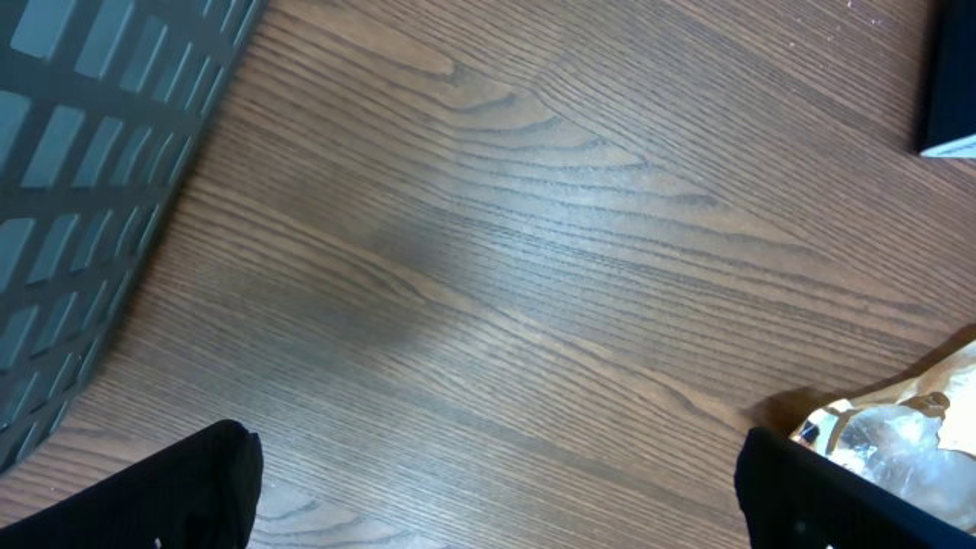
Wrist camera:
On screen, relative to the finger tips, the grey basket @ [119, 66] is higher.
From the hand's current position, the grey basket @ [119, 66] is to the left.
